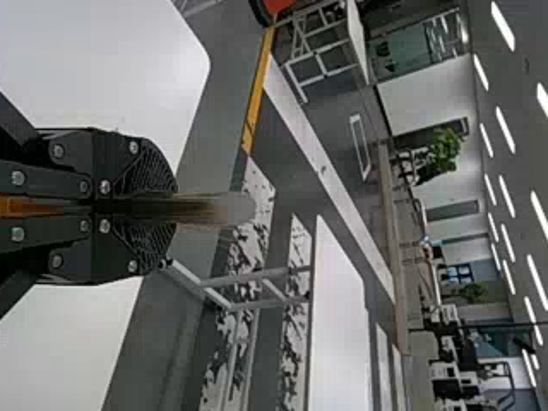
Is it the case that pixel (74, 358) is closer to the camera than pixel (502, 341)? Answer: yes
Of pixel (382, 38) and pixel (177, 367), which one is farther from the camera? Answer: pixel (382, 38)
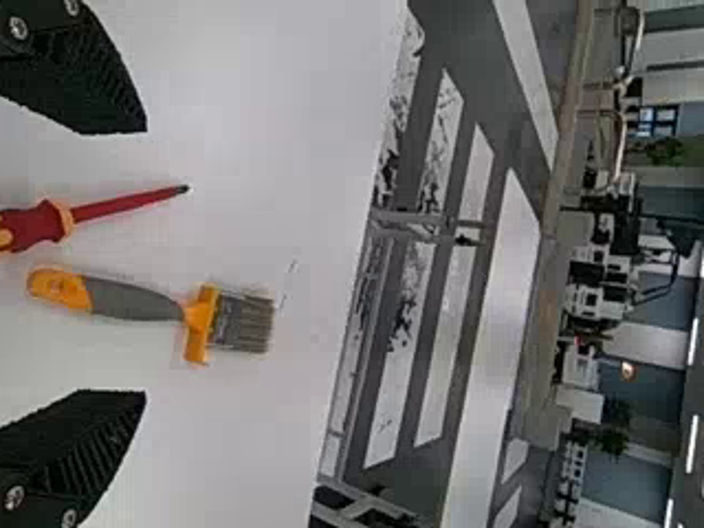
Is it the case that pixel (412, 245) is closer to the camera than pixel (434, 414)? Answer: yes
Of pixel (513, 91) and pixel (665, 507), which one is farther from the camera? Answer: pixel (665, 507)
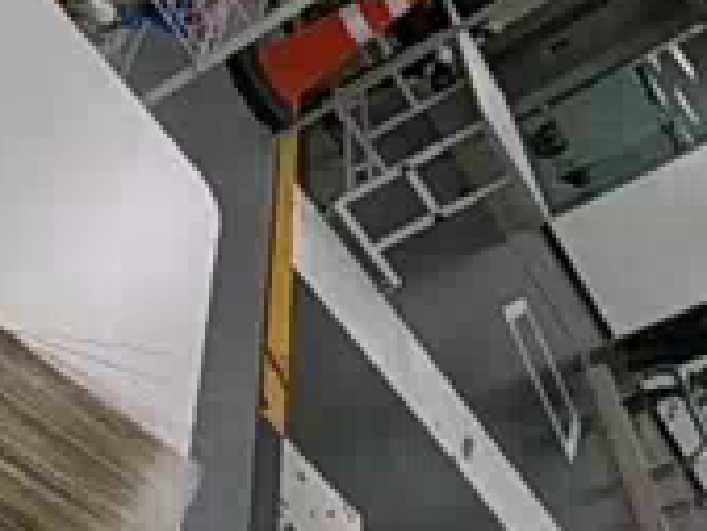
Is it the case that pixel (575, 503) is closer to the camera than pixel (571, 144)? Answer: yes
Of pixel (144, 265) and pixel (2, 378), which one is farther from the camera? Answer: pixel (144, 265)
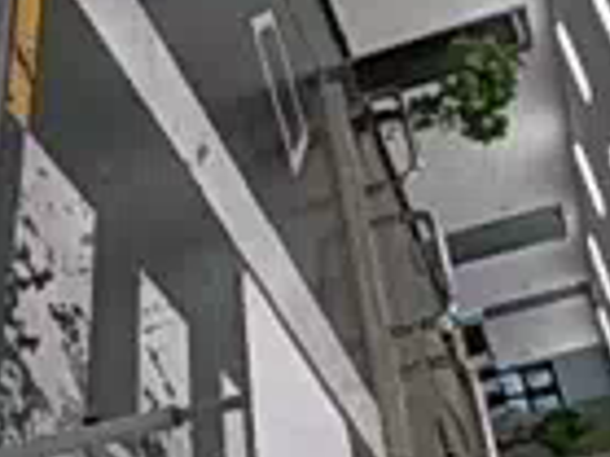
Is it the case that pixel (401, 441) is closer to the camera than pixel (173, 349)? Answer: no
Of pixel (89, 235) and pixel (173, 230), which one is farther from the camera? Answer: pixel (173, 230)
